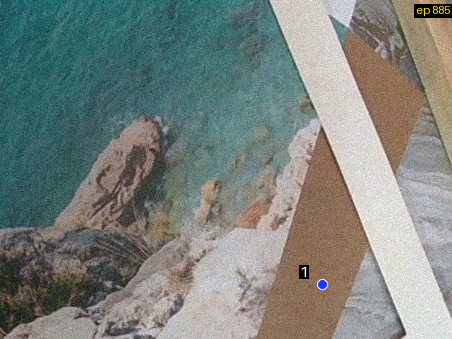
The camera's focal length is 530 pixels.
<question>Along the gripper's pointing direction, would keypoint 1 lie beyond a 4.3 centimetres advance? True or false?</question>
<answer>true</answer>
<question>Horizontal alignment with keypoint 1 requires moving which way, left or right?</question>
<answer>right</answer>
